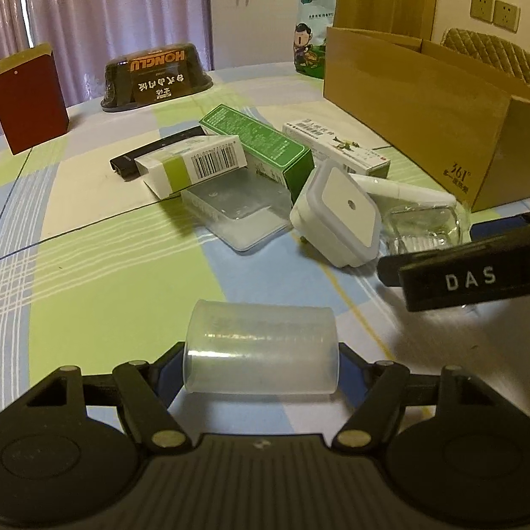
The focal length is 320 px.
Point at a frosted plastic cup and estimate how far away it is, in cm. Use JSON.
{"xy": [260, 349], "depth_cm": 13.7}
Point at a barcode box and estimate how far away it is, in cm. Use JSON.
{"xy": [196, 164], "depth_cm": 21.2}
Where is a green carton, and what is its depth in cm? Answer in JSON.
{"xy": [257, 145], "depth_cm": 23.3}
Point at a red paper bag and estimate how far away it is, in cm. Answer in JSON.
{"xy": [28, 111], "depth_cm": 34.7}
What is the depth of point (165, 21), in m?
1.04
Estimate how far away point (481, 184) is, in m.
0.24
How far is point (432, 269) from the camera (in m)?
0.11
